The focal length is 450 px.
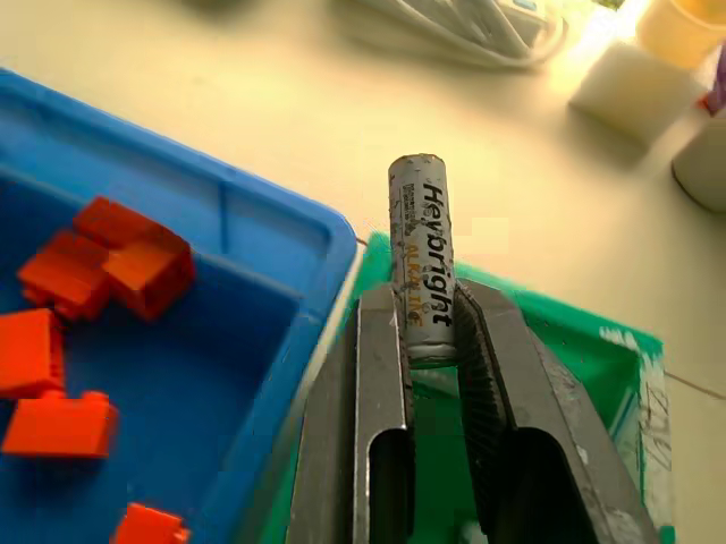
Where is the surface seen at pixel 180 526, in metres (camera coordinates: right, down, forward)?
(-0.062, 0.089, 0.155)

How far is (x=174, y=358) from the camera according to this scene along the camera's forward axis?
0.194 m

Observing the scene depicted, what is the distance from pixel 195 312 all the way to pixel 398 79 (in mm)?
221

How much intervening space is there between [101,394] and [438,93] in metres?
0.284

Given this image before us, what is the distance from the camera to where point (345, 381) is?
0.216 feet

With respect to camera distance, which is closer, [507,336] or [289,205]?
[507,336]

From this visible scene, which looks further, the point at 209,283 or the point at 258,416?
the point at 209,283

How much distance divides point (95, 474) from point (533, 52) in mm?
412

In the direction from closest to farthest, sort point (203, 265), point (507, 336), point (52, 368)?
point (507, 336), point (52, 368), point (203, 265)

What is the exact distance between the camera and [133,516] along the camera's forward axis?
15.0cm

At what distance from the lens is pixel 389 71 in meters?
0.324

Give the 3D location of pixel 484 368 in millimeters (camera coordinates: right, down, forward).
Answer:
(19, 14, 67)

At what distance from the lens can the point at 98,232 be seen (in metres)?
0.193

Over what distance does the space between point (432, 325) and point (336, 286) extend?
7.9 centimetres

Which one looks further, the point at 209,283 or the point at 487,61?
the point at 487,61

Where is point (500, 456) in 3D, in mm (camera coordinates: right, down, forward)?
(19, 25, 59)

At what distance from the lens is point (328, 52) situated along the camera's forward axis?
0.318m

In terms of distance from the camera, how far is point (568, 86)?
378 millimetres

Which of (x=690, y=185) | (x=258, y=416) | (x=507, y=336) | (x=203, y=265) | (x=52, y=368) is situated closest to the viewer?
(x=507, y=336)

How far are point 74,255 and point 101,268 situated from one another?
0.014 m

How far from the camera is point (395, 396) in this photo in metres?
0.061

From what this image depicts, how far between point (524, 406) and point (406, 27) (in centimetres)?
35.7

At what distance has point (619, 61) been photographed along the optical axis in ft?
1.074
